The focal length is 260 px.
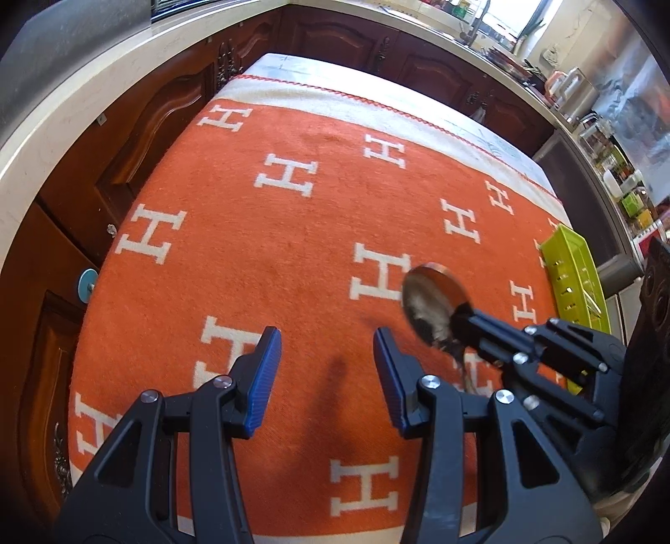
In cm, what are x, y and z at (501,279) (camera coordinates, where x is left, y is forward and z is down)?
(-17.5, 21.8, 1.7)

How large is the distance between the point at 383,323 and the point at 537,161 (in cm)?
112.7

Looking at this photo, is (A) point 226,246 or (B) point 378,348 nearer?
(B) point 378,348

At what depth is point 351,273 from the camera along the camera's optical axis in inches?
7.09

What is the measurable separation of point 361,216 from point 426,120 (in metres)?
0.246

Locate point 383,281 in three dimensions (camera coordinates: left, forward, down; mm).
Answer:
(-40, 184, 14)

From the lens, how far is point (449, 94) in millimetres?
693

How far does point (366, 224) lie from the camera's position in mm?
203

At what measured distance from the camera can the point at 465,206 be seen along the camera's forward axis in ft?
0.823

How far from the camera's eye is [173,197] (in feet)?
0.562

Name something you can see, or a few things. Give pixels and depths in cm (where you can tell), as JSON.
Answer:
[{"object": "orange cloth", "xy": [293, 234], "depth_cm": 18.2}, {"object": "green tray", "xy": [574, 276]}]

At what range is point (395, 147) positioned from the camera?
0.263 metres

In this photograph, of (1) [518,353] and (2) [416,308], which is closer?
(1) [518,353]

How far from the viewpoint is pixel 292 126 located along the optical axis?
239mm

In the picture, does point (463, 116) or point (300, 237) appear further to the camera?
point (463, 116)

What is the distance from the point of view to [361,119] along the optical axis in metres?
0.275

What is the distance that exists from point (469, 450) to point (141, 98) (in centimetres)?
45.5

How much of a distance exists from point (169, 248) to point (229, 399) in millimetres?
125
